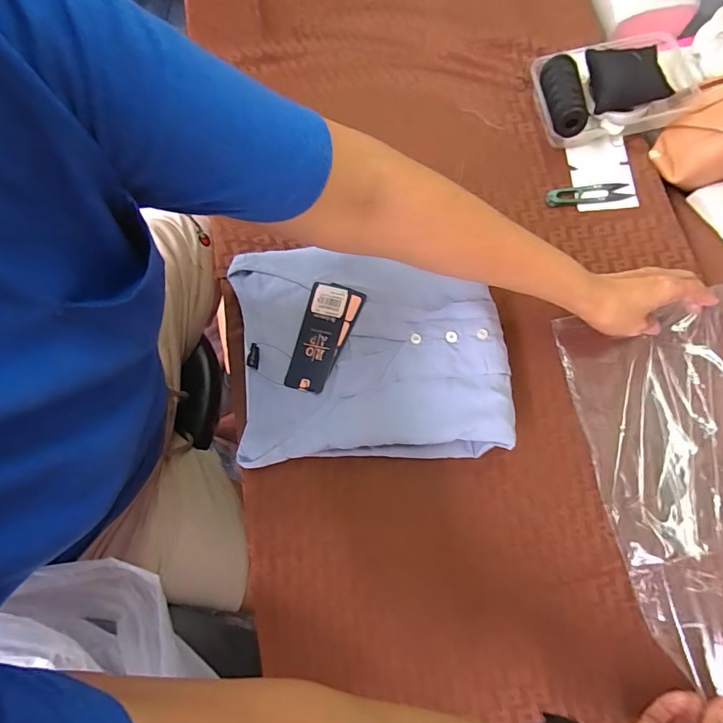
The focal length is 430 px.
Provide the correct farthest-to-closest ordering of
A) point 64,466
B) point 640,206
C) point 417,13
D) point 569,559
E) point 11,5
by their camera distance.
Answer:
point 417,13
point 640,206
point 569,559
point 64,466
point 11,5

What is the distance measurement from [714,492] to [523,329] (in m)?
0.232

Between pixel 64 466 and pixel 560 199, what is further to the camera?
pixel 560 199

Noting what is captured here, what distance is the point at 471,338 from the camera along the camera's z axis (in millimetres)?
437

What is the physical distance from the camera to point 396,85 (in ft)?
1.872

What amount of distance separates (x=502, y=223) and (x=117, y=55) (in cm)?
27.4

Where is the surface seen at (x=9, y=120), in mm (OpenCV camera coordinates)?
(-157, -107, 193)

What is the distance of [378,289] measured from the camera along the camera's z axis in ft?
1.521

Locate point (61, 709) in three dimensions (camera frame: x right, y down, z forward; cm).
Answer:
(-13.6, 15.8, 19.7)

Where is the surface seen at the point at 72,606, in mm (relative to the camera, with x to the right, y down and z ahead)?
(-278, 236, 416)

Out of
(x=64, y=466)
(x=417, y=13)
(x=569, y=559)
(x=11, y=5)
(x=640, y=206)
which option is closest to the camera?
(x=11, y=5)

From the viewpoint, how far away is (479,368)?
43.1 centimetres

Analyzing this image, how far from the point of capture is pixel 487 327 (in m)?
0.439

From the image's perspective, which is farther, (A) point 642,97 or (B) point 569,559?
(A) point 642,97

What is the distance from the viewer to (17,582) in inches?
9.41

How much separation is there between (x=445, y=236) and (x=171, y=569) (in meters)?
0.458

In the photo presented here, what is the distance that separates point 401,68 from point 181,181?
0.448m

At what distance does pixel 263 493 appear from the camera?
1.458 feet

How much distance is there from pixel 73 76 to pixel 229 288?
310 mm

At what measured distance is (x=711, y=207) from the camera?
538 millimetres

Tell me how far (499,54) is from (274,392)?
1.711 feet

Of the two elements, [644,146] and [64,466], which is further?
[644,146]

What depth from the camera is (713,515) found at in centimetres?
39.7
